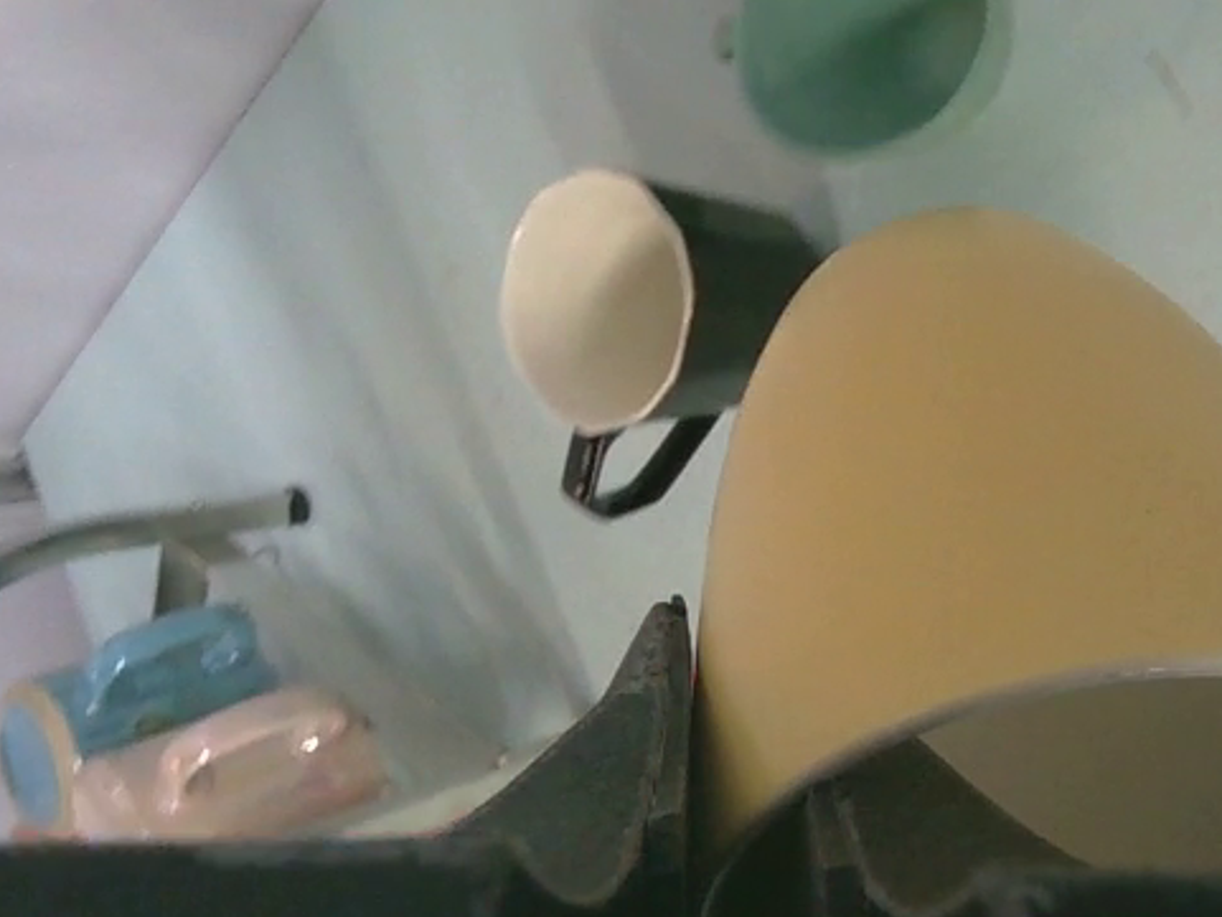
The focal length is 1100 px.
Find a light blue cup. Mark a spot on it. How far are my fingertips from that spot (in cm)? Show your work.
Where the fingertips would meet: at (746, 630), depth: about 14.9 cm
Light blue cup: at (176, 669), depth: about 55.1 cm
Forward = object depth - fingertip depth = 55.1 - 14.9 = 40.2 cm
Right of the fingertips: about -29.3 cm
Down from the fingertips: about 6.6 cm
Distance = sqrt(forward^2 + right^2 + down^2) = sqrt(40.2^2 + (-29.3)^2 + 6.6^2) = 50.2 cm
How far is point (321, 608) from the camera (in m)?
0.662
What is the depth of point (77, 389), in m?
0.814
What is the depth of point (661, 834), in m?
0.078
